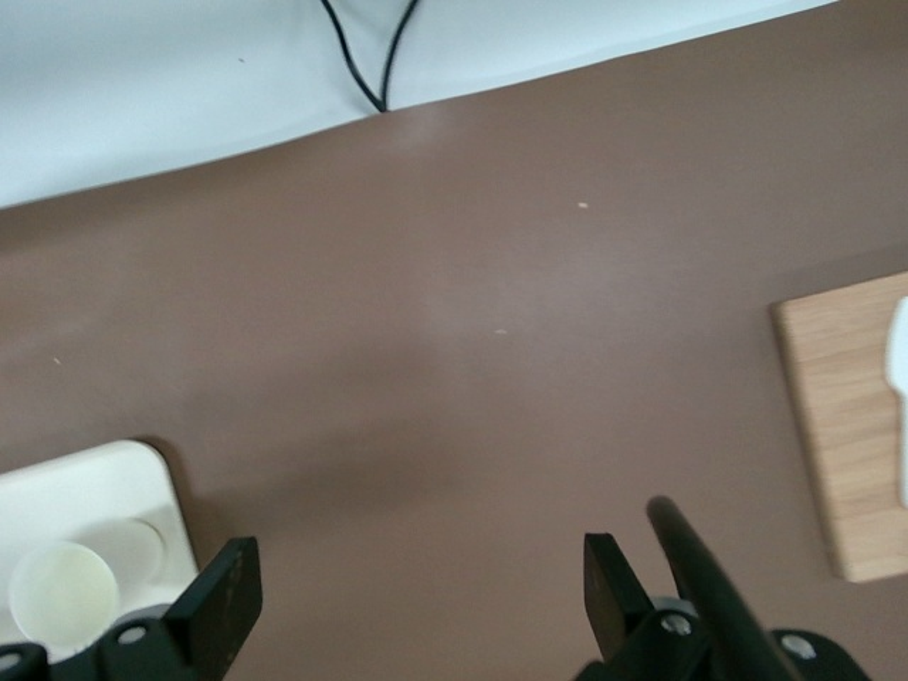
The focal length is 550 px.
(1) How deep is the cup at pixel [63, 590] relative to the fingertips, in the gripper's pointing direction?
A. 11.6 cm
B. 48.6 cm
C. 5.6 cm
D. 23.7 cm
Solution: D. 23.7 cm
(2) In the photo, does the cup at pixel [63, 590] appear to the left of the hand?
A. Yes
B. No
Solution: A. Yes
